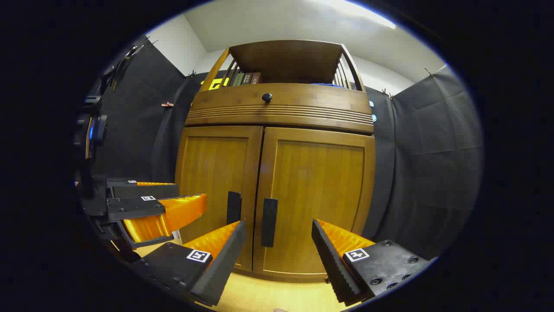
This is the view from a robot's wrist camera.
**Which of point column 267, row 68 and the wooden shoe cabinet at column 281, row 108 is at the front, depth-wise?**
wooden shoe cabinet at column 281, row 108

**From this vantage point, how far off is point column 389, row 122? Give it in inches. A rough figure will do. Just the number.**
34

